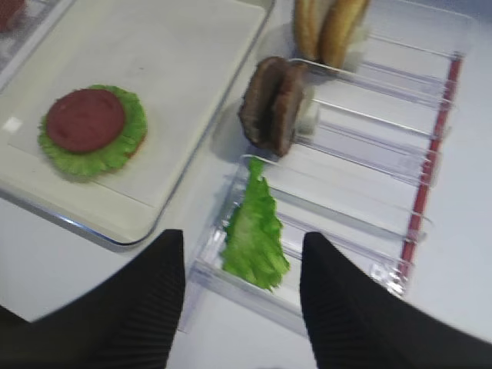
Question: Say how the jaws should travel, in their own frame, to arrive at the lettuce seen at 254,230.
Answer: 0.6 centimetres to the right, then 8.5 centimetres down, then 15.7 centimetres forward

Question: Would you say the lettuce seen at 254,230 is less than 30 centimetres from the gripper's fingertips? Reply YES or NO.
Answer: YES

